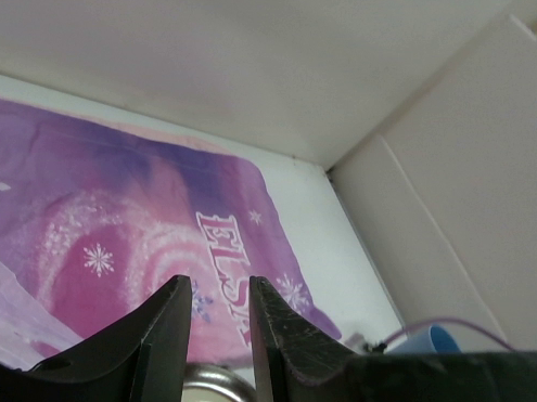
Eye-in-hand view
- the purple snowflake-printed cloth placemat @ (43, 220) distance (gripper tips): 0.409 metres.
